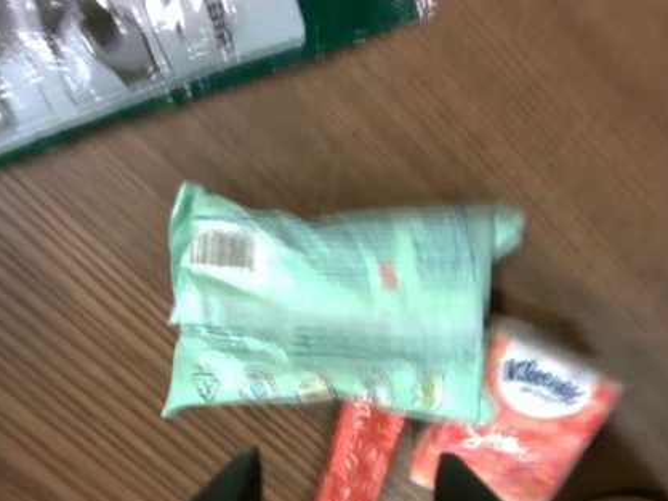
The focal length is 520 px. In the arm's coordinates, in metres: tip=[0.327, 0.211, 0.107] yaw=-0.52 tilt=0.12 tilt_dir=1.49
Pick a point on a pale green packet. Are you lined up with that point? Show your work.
Pale green packet: at (332, 304)
Spot straight below the gripper: (362, 314)
Offset right in the image ≈ -0.010 m
Offset up in the image ≈ 0.003 m
Image right, in the arm's axes = (cos(yaw), sin(yaw)) = (cos(-0.52), sin(-0.52)) = (0.868, -0.497)
Image up, in the arm's axes = (-sin(yaw), cos(yaw)) = (0.497, 0.868)
Move = offset right · image right + offset up · image up = -0.010 · (0.868, -0.497) + 0.003 · (0.497, 0.868) = (-0.007, 0.008) m
Target = tip + move = (0.327, 0.211) + (-0.007, 0.008) = (0.320, 0.219) m
Length of the move = √((-0.007)² + 0.008²) = 0.011 m
Lined up (within 0.02 m)? 0.011 < 0.02, so yes
